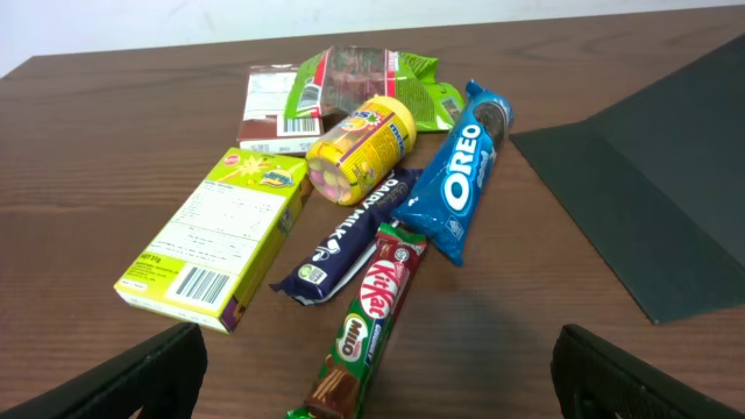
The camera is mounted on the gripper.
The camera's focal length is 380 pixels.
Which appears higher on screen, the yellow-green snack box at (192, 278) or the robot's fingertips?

the yellow-green snack box at (192, 278)

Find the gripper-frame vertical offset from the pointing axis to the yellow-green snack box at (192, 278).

down by 7.2 cm

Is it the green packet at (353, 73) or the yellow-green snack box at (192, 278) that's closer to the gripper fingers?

the yellow-green snack box

